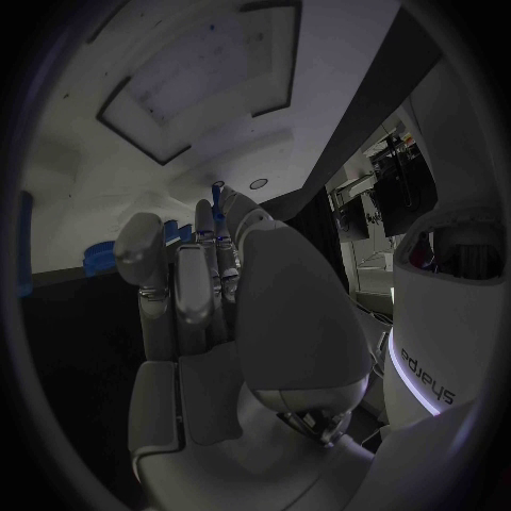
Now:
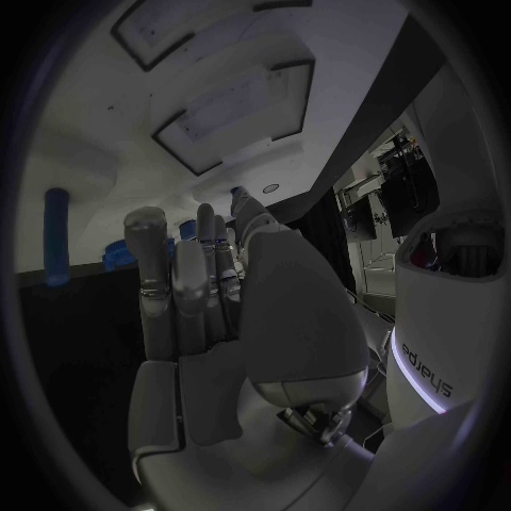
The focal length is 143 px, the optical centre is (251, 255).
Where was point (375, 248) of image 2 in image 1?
[367, 247]
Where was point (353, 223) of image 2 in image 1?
[346, 222]
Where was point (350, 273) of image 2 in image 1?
[343, 272]
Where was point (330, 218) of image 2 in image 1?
[323, 218]
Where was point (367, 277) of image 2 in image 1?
[360, 276]
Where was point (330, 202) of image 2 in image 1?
[323, 202]
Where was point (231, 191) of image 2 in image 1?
[212, 185]
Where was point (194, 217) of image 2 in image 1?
[174, 217]
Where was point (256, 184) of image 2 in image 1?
[241, 179]
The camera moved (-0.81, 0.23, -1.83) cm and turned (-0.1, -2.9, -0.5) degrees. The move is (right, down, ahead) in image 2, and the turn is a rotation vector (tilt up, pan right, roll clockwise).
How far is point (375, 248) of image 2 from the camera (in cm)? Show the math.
In image 1: (367, 247)
Lens distortion: too large to triangulate
Depth ≈ 287.6 cm
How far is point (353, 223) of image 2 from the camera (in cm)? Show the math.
In image 1: (346, 222)
Lens distortion: too large to triangulate
Depth ≈ 137.5 cm
